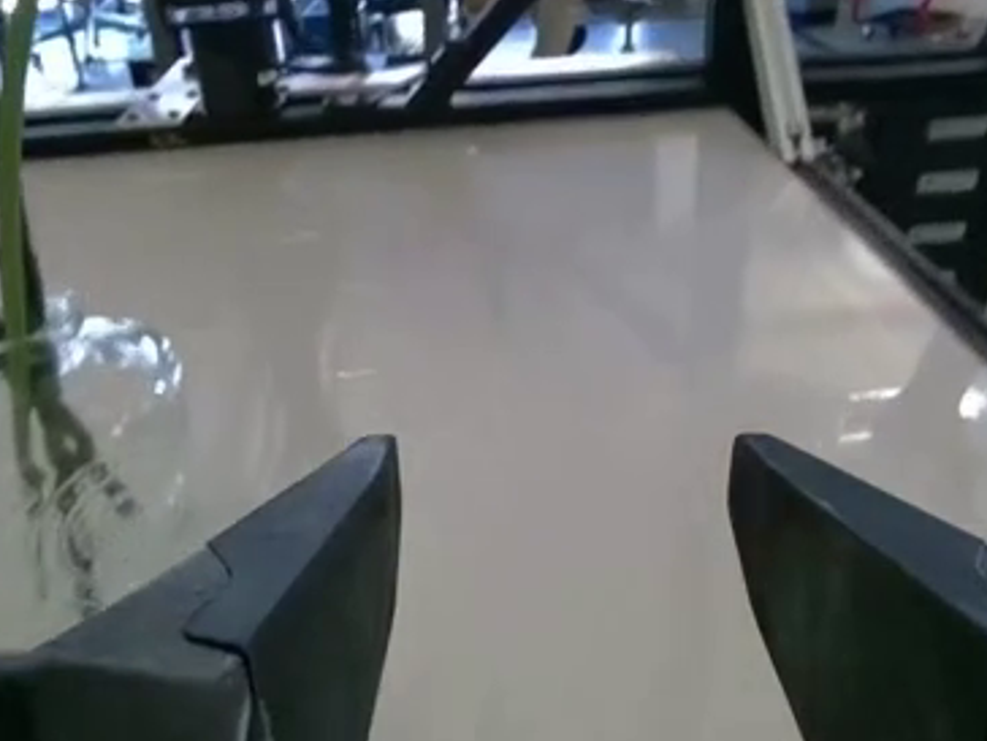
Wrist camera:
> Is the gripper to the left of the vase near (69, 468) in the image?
No
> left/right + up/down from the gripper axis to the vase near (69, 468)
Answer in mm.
Left 108 mm and down 47 mm
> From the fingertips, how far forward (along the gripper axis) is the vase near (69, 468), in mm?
Approx. 86 mm
